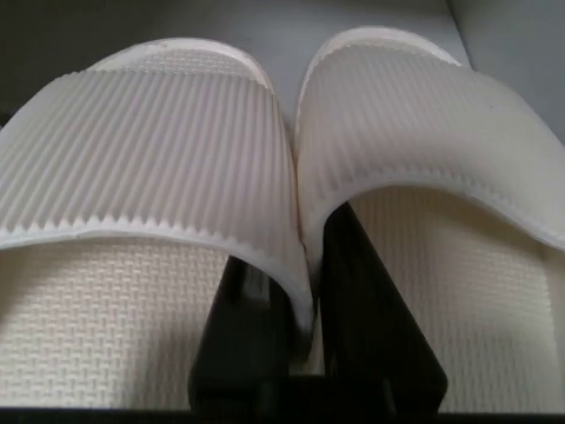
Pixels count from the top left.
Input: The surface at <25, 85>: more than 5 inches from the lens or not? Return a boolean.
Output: True
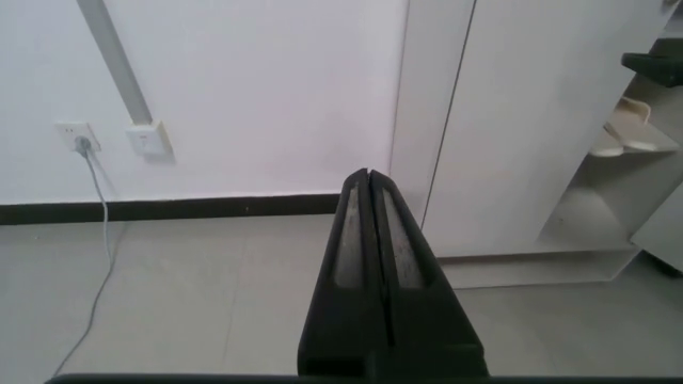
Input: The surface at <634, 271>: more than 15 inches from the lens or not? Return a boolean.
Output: True
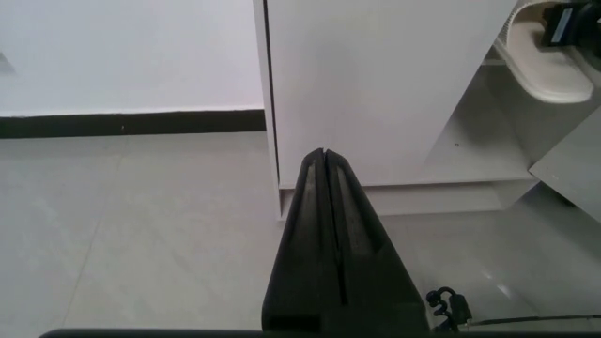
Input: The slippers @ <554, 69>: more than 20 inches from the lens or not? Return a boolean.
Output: False
